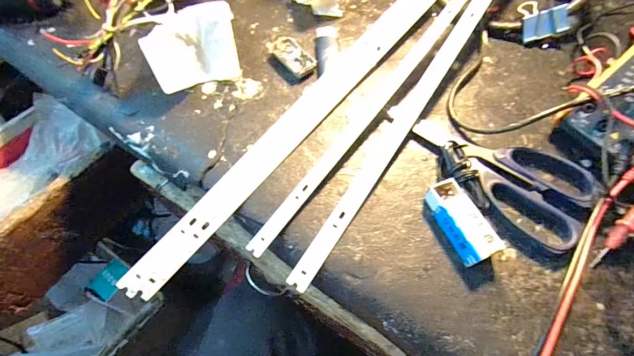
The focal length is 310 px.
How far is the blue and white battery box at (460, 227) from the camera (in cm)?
22.9
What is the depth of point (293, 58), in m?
0.310
